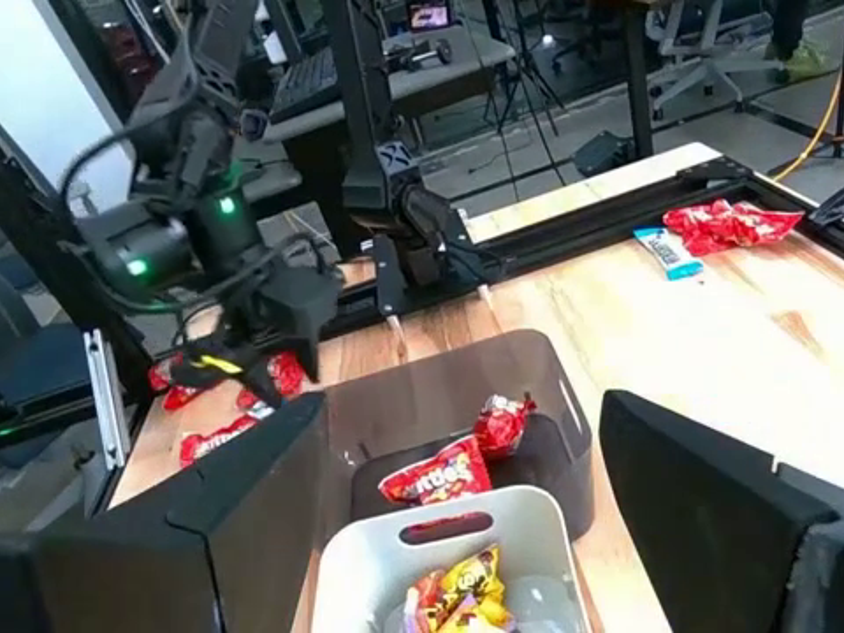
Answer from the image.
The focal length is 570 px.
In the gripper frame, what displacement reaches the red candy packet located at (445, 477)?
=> 8 mm to the right / 197 mm down / 248 mm forward
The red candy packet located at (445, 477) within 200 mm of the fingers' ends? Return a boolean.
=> False
